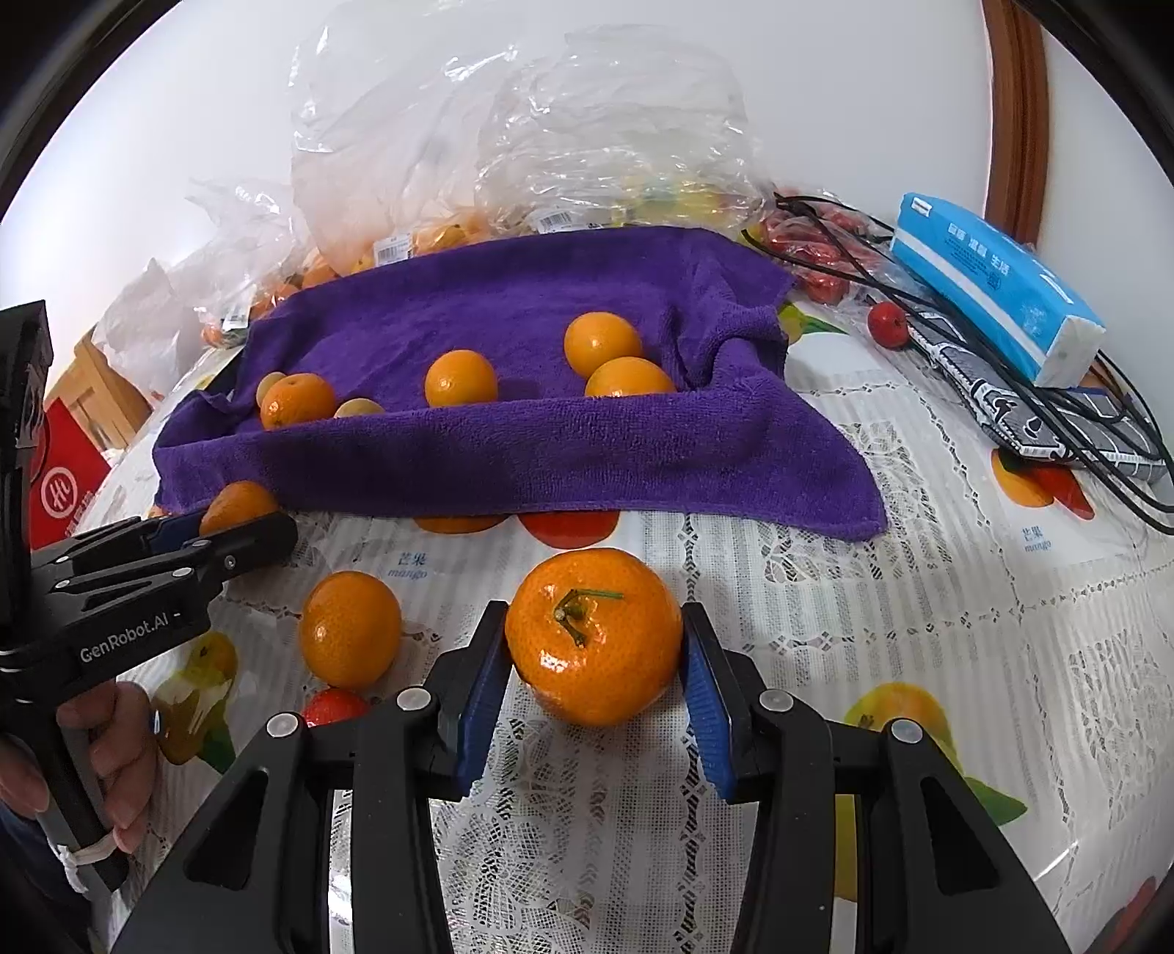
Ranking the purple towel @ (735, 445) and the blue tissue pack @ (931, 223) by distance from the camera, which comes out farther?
The blue tissue pack
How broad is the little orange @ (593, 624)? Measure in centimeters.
3.8 cm
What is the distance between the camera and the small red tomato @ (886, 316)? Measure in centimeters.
20.5 cm
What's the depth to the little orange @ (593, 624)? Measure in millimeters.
94 mm
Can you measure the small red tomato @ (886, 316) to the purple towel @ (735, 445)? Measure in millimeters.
167 mm
